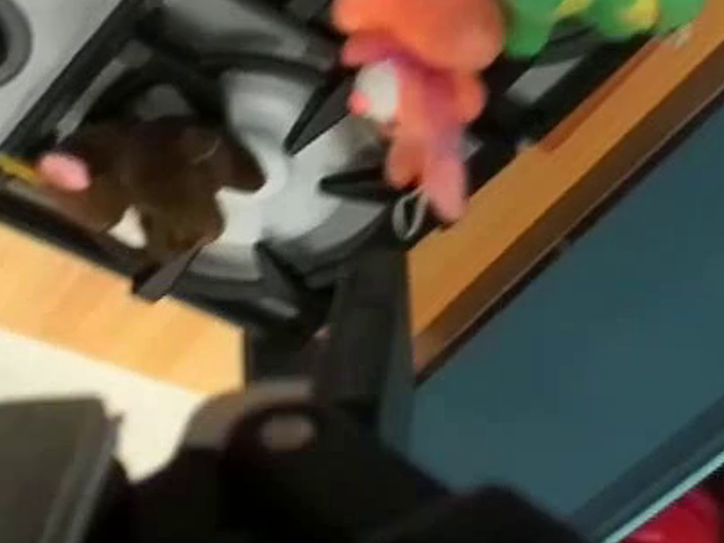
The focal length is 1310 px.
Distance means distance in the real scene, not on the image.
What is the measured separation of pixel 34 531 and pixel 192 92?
328 millimetres

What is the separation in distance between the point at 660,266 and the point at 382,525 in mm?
316

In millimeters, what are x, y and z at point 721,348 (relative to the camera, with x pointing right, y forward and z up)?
(100, 360, -22)

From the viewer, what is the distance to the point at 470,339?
0.506 m

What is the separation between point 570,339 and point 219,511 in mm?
322

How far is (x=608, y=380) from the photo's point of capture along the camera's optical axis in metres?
0.399

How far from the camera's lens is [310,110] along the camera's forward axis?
42.2 centimetres

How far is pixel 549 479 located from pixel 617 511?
0.123ft

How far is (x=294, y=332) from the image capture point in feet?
1.730

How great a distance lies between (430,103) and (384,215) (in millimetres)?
84

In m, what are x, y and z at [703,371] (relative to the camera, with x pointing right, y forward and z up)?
(0.095, 0.362, -0.028)

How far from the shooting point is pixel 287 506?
0.353 feet

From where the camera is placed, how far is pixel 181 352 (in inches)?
22.51

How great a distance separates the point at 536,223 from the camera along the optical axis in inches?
20.06

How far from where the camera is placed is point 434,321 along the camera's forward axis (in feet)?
1.812

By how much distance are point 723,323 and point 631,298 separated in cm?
4.8

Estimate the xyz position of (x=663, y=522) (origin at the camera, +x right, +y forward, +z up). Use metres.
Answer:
(0.090, 0.391, -0.075)

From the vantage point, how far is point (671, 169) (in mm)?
423
